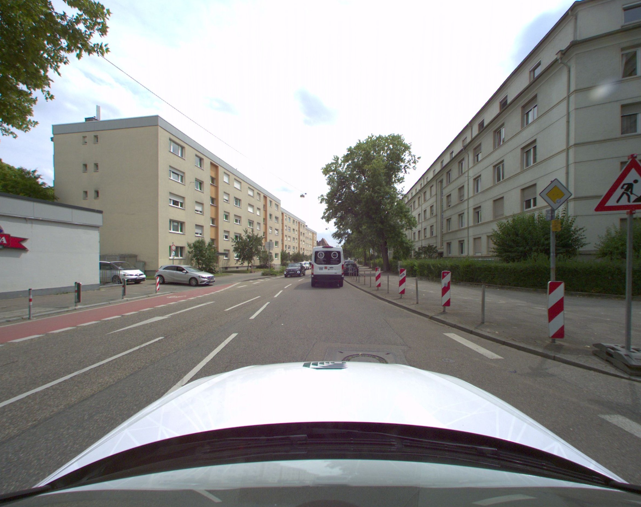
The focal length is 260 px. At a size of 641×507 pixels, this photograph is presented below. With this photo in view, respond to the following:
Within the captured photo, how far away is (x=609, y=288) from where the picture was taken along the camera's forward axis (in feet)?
30.9

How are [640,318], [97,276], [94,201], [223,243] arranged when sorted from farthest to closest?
[223,243], [94,201], [97,276], [640,318]

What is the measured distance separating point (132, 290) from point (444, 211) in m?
34.7

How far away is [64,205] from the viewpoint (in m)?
13.3

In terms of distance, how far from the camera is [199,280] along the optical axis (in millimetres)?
18585

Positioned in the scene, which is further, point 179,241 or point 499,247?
point 179,241

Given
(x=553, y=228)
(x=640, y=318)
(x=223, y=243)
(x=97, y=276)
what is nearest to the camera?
(x=640, y=318)

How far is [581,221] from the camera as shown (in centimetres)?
1488

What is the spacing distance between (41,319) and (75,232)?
7968 mm

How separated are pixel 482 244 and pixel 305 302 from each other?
73.1 ft

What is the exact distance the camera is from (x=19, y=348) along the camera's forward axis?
5.03m

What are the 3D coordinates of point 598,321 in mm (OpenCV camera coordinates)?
(6418, 1551, 6034)

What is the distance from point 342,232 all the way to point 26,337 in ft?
231

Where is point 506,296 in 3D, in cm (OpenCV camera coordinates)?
(721, 167, 1015)

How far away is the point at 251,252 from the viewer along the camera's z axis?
125 ft

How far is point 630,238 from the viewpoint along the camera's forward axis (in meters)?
10.0

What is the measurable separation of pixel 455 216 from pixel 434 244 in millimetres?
8237

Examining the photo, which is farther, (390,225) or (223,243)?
(223,243)

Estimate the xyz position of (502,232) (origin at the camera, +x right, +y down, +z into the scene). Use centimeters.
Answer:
(1017, -112, 1471)

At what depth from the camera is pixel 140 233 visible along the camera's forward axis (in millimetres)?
26239

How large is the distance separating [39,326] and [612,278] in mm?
18024

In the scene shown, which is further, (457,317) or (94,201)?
(94,201)

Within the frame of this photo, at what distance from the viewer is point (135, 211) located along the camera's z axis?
26393 mm
